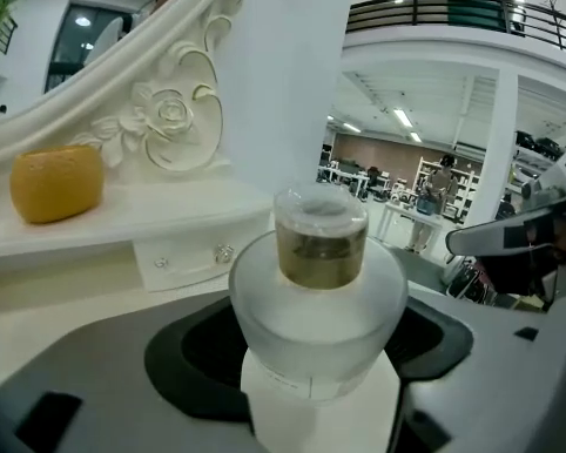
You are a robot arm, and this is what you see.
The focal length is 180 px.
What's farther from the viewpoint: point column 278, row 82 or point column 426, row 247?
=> Point column 426, row 247.
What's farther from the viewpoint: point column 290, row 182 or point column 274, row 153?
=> Point column 290, row 182.
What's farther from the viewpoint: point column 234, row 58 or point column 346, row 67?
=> Point column 346, row 67.
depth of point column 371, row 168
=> About 4.099 metres.
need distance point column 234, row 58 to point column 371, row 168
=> About 4.717 metres.
